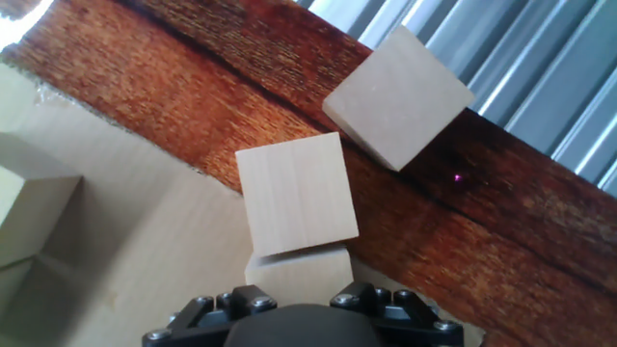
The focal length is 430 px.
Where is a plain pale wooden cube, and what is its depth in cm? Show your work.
Location: (401, 96)
Endpoints: (360, 64), (433, 137)
Span in the image = sqrt((433 - 360)^2 + (137 - 64)^2) = 103 px
Real span: about 5.7 cm
Depth = focal length * real span / span in the image = 430 * 5.7 / 103 = 23.8 cm
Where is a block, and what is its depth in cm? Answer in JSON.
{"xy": [40, 181], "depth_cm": 25.0}
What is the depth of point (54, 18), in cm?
29.6
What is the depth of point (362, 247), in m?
0.305
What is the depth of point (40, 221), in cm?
27.4
